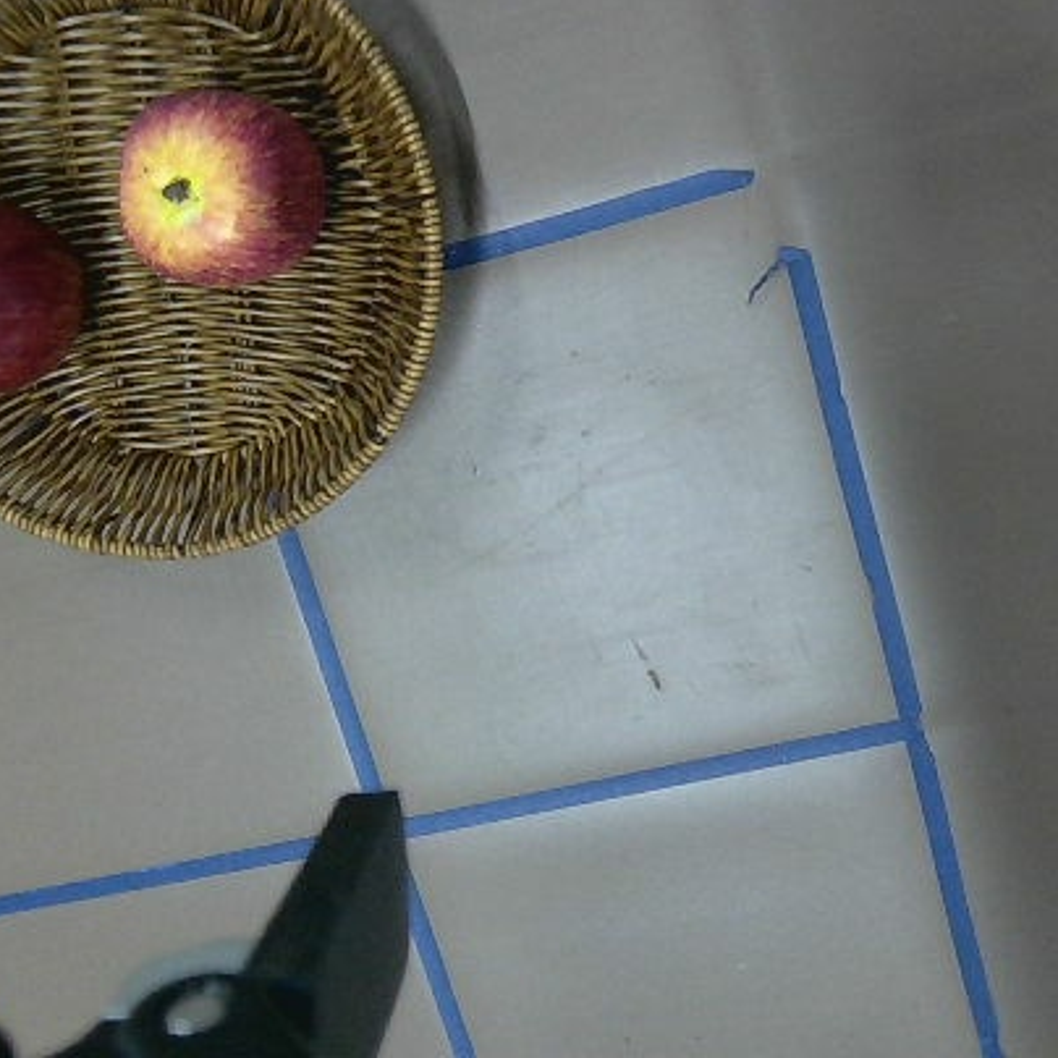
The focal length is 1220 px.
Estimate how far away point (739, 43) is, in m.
0.45
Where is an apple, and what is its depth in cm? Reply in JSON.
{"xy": [221, 168], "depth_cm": 41.6}
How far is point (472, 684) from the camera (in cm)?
52.3
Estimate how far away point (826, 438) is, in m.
0.48
